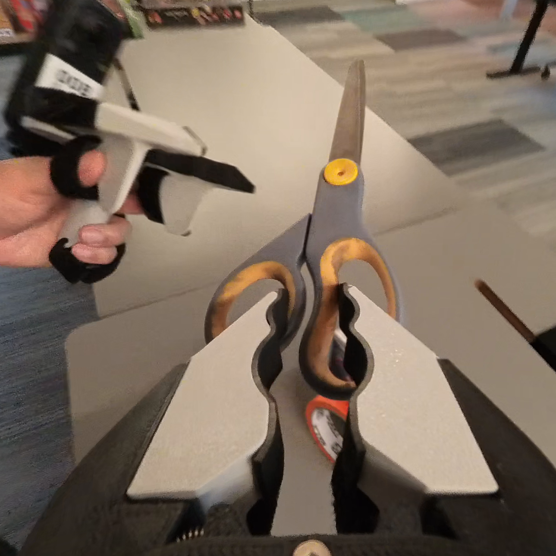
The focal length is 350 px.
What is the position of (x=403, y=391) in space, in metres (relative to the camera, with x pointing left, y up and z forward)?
(-0.031, -0.028, 0.079)

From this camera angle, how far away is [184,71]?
1212 millimetres

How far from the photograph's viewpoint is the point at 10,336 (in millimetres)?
1435

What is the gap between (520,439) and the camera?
0.06 meters

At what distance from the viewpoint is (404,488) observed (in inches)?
2.29

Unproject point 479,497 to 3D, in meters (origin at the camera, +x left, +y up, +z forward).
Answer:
(-0.036, -0.039, 0.054)

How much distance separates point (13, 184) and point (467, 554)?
1.012ft

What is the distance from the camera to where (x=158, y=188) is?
285mm

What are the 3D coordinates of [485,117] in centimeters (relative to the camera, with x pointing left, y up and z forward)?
(-153.6, 114.6, 253.9)

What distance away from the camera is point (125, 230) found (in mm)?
294

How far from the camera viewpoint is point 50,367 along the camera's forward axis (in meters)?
1.33

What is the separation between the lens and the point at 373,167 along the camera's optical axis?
82.2cm

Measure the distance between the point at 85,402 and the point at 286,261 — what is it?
39.1cm

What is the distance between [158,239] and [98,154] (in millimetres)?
464

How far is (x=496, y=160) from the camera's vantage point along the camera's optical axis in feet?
7.09

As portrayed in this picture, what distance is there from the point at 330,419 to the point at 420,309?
227mm

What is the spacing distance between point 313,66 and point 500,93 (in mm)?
2440
